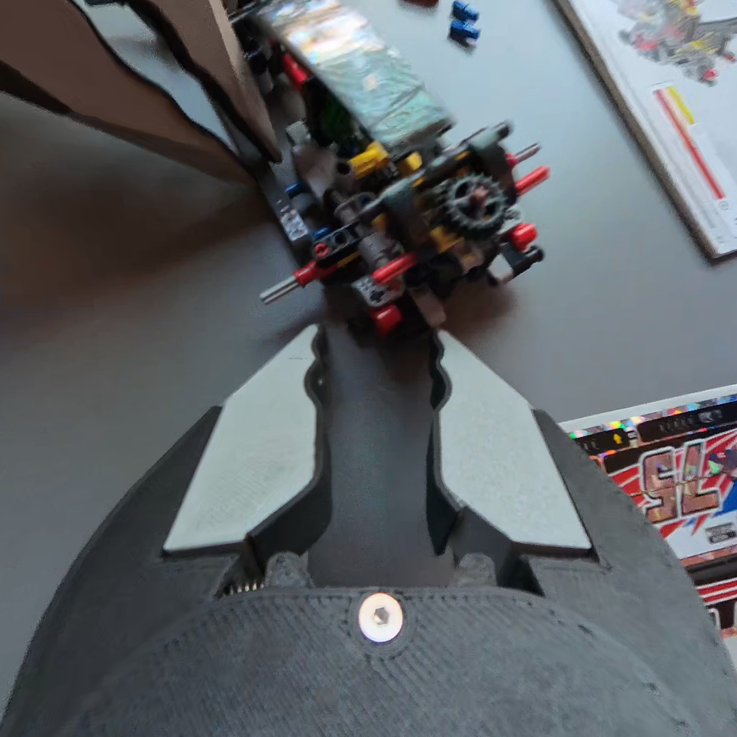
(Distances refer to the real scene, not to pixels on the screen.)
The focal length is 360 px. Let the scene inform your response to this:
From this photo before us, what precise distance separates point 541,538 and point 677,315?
0.499 ft

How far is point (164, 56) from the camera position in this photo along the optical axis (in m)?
0.181

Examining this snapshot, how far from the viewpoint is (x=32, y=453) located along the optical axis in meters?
0.143

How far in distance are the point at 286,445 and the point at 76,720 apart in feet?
0.159

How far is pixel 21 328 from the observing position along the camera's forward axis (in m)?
0.152

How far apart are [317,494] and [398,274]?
0.074 m

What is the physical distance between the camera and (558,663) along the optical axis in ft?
0.148

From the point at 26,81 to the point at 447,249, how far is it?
0.128m

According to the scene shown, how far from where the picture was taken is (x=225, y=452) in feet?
0.267

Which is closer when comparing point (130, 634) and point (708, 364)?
point (130, 634)

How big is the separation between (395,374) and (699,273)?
14.7 cm

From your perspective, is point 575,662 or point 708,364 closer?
point 575,662

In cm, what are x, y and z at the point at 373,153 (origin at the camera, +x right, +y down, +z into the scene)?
(0.2, -7.2, 12.1)

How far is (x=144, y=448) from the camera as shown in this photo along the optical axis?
0.471 feet

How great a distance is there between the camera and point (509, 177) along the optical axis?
11.2cm

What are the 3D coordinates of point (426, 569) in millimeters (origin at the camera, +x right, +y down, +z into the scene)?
(22, 75, 136)

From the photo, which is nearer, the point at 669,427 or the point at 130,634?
the point at 130,634

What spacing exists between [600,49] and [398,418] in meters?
0.213

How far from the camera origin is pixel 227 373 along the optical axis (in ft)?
0.492

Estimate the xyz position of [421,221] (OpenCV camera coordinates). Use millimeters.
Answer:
(16, -44, 109)

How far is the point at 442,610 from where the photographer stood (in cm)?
5.0
